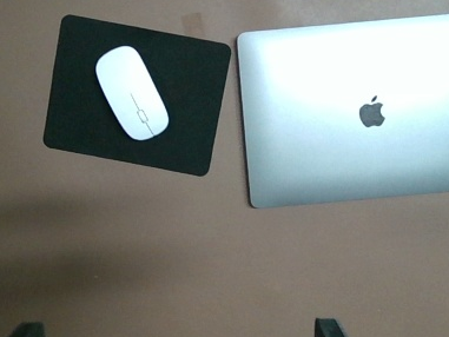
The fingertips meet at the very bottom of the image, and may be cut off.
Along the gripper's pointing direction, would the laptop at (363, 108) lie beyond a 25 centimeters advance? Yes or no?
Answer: yes
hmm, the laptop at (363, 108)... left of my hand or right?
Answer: right
